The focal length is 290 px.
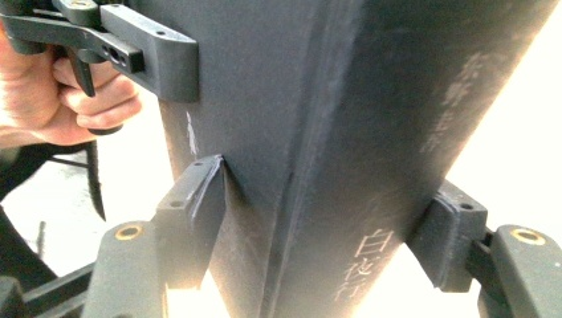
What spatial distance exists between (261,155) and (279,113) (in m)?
0.02

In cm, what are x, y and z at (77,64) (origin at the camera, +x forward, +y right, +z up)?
(13.0, -9.2, 4.3)

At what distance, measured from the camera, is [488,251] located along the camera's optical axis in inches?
2.65

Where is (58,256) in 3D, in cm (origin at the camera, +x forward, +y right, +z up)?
(114.6, -88.9, -39.3)

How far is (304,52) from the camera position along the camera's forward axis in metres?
0.05

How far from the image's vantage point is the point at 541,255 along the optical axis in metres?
0.06

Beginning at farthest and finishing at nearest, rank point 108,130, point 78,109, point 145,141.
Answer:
point 145,141 > point 108,130 > point 78,109

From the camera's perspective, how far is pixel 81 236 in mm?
1195

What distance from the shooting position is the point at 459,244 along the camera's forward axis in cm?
7.1

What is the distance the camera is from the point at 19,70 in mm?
145

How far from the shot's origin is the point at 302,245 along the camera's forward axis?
0.269 feet

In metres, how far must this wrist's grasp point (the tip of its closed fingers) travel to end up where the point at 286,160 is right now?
0.04

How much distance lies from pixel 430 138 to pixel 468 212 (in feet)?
0.07

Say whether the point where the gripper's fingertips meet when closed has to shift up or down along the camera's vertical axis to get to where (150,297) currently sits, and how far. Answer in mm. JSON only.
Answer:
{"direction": "down", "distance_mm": 17}

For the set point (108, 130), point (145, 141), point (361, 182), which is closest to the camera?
point (361, 182)

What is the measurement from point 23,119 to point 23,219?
5.315 feet

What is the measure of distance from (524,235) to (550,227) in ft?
0.55

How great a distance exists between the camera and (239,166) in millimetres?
78

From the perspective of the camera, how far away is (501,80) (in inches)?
2.47

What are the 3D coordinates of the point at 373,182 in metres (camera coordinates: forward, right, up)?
(0.064, 0.020, -0.005)

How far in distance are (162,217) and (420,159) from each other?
6.4 cm

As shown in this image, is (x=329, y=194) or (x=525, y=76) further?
(x=525, y=76)

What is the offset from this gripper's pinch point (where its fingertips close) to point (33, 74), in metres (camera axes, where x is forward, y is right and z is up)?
(0.040, -0.140, 0.051)

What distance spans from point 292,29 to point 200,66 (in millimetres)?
54

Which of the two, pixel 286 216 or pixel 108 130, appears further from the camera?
pixel 108 130

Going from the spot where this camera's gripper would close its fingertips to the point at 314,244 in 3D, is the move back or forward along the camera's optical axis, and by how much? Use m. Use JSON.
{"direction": "back", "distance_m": 0.029}

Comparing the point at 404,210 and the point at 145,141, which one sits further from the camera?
the point at 145,141
